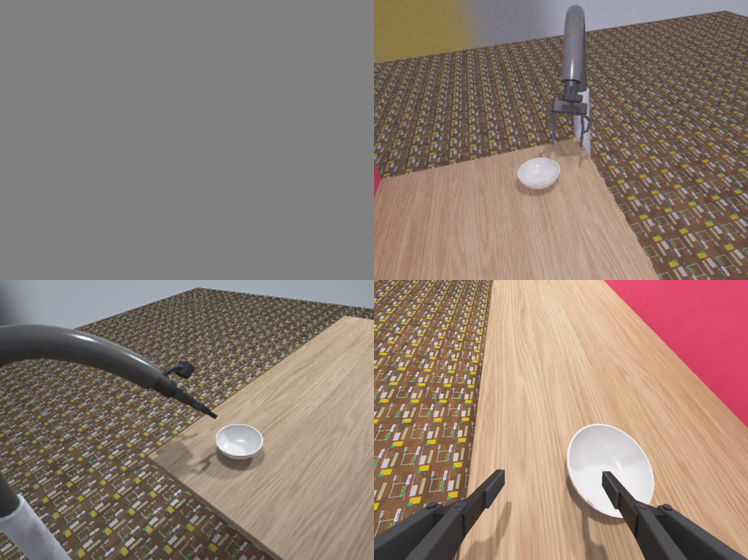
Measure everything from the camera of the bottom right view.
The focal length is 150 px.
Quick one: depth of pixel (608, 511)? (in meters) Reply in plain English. The camera is 0.214 m from pixel (608, 511).
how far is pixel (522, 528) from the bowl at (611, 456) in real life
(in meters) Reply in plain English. The distance is about 0.193 m.
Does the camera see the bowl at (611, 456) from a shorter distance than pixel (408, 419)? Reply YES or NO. YES.
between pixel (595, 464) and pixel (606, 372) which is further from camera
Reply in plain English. I'd go with pixel (606, 372).
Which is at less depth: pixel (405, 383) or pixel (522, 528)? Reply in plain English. Going with pixel (522, 528).
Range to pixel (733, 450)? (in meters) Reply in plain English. It's about 0.409 m away.
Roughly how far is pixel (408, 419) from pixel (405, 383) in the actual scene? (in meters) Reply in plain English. Roughly 0.352 m.
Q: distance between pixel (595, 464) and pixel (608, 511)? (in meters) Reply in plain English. Looks like 0.082 m.
